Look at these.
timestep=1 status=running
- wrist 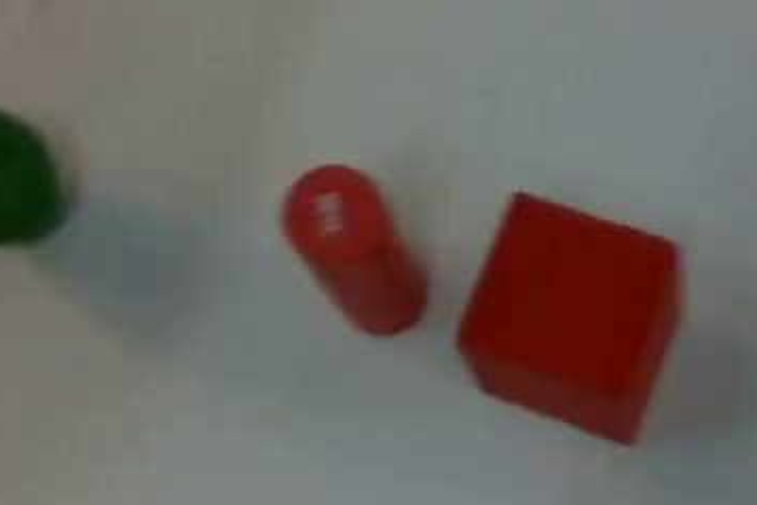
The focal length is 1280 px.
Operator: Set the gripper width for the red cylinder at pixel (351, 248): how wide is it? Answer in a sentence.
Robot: The estimated width of the red cylinder at pixel (351, 248) is 0.026 m.
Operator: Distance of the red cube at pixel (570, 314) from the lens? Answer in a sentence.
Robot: In camera coordinates, the red cube at pixel (570, 314) has a depth of 0.337 m.
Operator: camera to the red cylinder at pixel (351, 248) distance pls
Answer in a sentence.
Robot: Relative to the camera, the red cylinder at pixel (351, 248) sits at a depth of 0.338 m.
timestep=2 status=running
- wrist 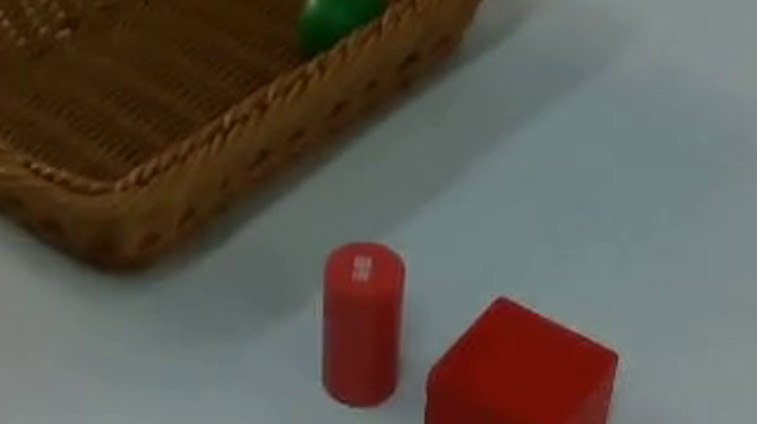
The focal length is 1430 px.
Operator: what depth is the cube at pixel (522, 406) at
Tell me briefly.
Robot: The cube at pixel (522, 406) sits 0.474 m from the camera.
